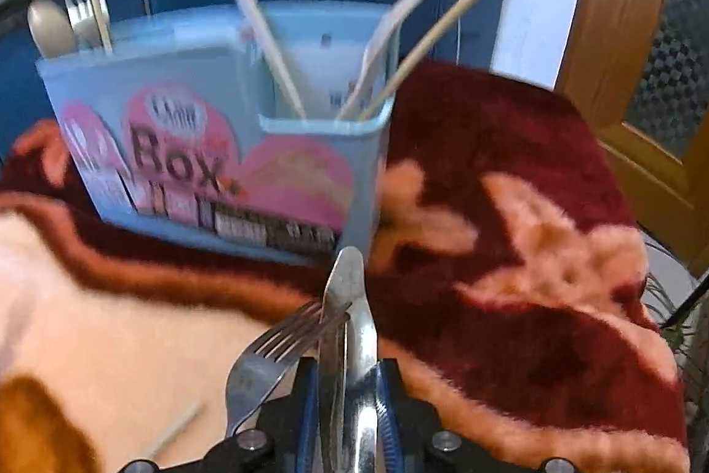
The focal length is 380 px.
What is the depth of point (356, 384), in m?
0.12
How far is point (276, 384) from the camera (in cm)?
11.8
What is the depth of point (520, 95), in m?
0.33
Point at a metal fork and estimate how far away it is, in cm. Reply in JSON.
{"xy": [270, 356], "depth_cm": 12.4}
